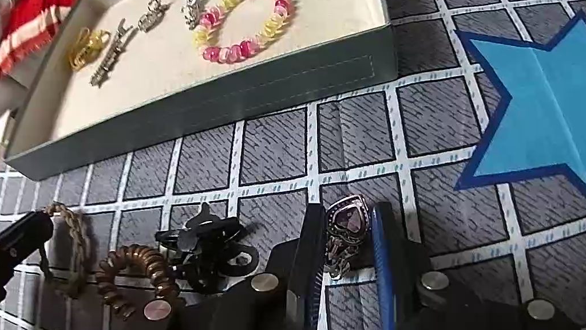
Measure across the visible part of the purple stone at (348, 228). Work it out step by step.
True size ≈ 3.0 cm
Edge pixels: (348, 196), (348, 271)
Size in pixels = 271 - 196 = 75 px
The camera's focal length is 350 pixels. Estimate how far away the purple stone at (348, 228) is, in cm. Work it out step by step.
Distance = focal length · true size / size in pixels = 350 · 3.0 / 75 = 14.0 cm
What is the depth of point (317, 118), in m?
0.168
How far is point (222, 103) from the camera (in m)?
0.163
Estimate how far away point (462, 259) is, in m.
0.121
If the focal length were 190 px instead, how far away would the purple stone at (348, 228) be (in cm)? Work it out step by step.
Distance = focal length · true size / size in pixels = 190 · 3.0 / 75 = 7.6 cm
